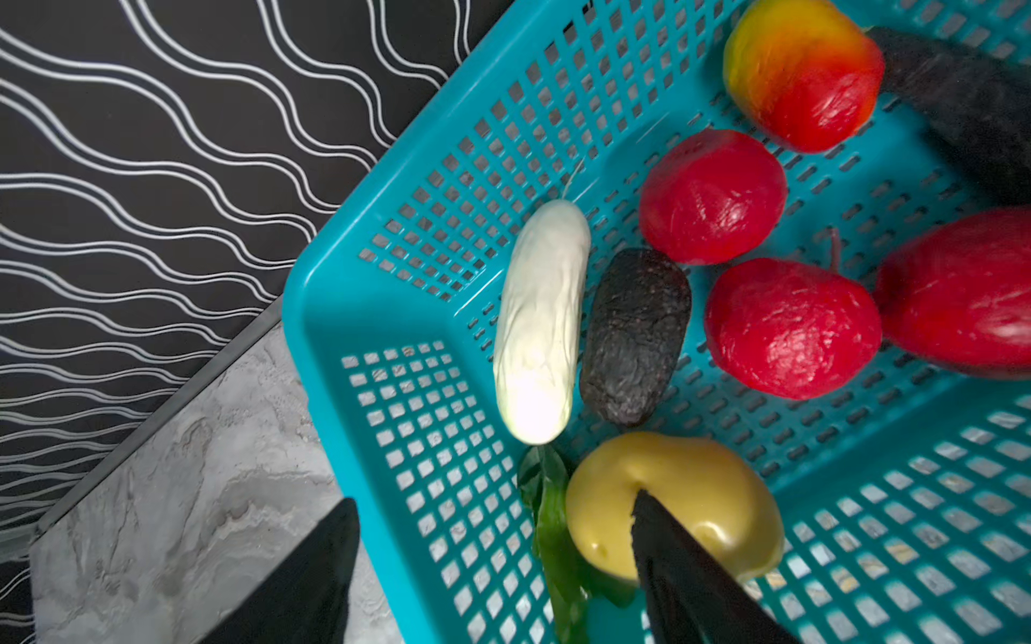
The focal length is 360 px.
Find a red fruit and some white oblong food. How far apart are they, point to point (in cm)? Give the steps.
Red fruit: pixel (714, 193), depth ~ 15.5 cm
White oblong food: pixel (542, 296), depth ~ 18.9 cm
Offset across the image ~ 8.1 cm
Depth offset = 18.9 - 15.5 = 3.4 cm
Straight-line distance = sqrt(offset across the image**2 + depth offset**2) = sqrt(8.1**2 + 3.4**2) = 8.8 cm
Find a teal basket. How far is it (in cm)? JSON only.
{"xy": [893, 466], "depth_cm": 15.6}
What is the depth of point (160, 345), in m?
0.361
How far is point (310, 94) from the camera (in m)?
0.237
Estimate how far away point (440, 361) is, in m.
0.236
